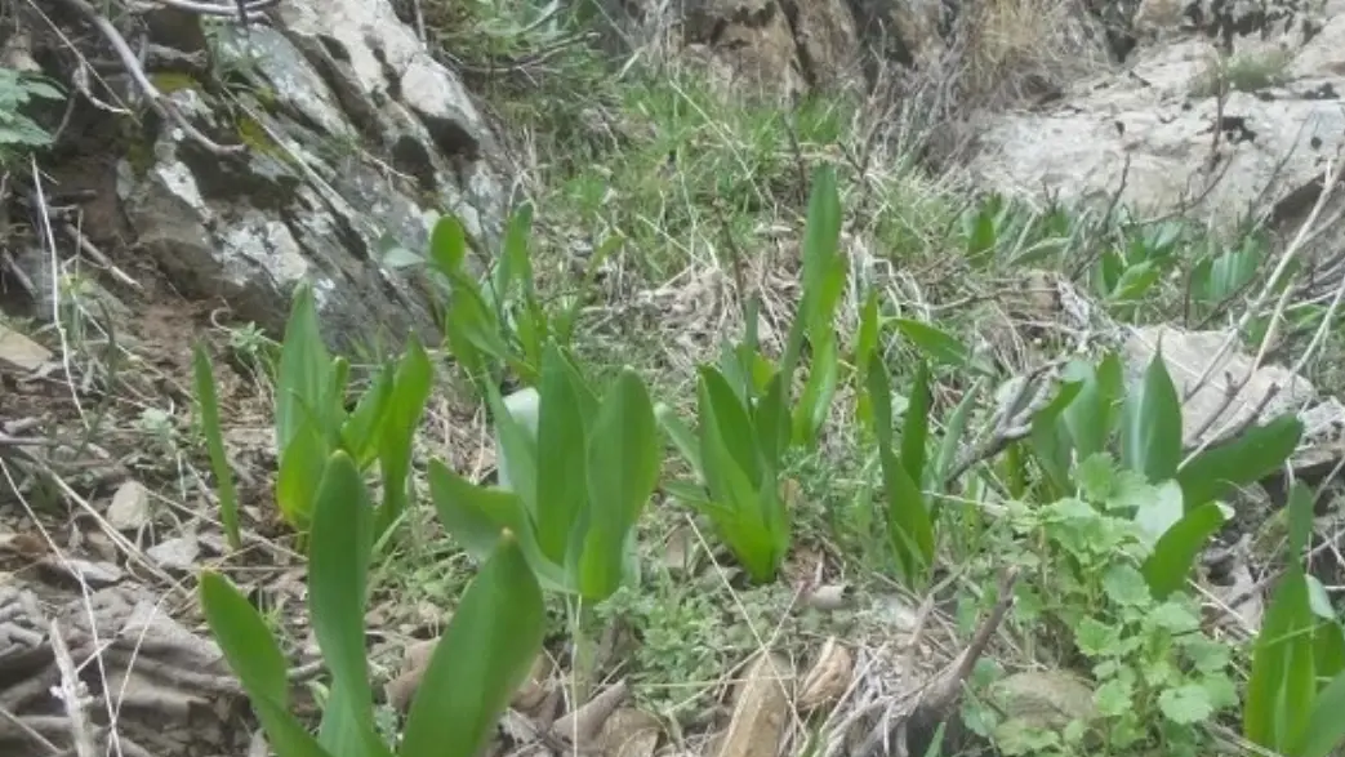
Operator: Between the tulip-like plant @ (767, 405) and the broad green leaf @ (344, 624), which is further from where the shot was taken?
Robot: tulip-like plant
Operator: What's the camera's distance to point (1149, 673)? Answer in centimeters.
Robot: 97
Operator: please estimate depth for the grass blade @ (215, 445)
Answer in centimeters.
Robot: 103
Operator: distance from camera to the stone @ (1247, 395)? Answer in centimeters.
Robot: 153
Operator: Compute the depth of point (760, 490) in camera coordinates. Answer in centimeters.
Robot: 107
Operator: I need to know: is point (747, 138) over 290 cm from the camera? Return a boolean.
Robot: False
